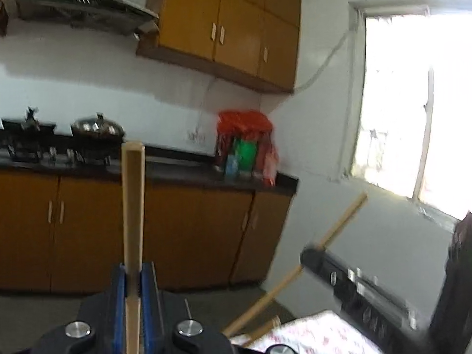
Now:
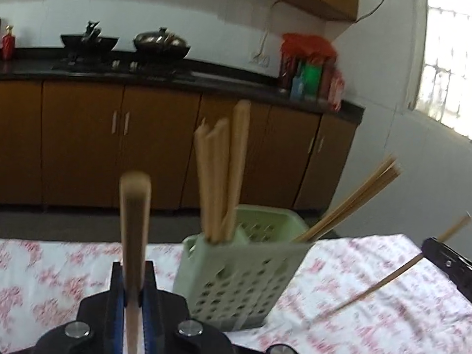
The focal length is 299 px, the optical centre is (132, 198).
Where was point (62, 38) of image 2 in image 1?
[3, 122]
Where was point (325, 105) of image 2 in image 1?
[260, 180]
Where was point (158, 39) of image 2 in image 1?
[95, 127]
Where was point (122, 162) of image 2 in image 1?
[57, 251]
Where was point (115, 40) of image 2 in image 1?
[53, 127]
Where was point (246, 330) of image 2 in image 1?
out of view
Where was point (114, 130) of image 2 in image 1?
[50, 219]
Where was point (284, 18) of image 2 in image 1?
[222, 95]
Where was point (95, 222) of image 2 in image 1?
[34, 305]
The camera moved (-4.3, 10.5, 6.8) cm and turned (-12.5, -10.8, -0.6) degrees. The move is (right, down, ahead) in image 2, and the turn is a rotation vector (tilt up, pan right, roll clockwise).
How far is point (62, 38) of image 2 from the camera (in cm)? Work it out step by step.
Match in image 1: (3, 122)
Lens distortion: too large to triangulate
Depth by eye: about 137.8 cm
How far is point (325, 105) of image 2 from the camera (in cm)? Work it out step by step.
Match in image 1: (260, 180)
Lens distortion: too large to triangulate
Depth by eye: about 157.4 cm
